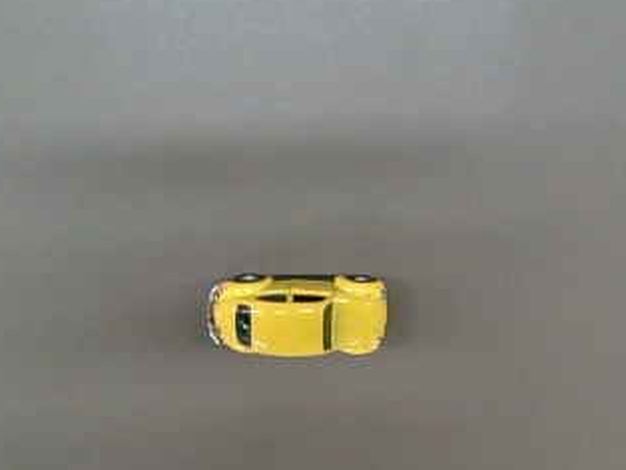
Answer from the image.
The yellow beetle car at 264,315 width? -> About 2in, judging by the image.
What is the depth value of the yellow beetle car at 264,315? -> Approximately 18in.
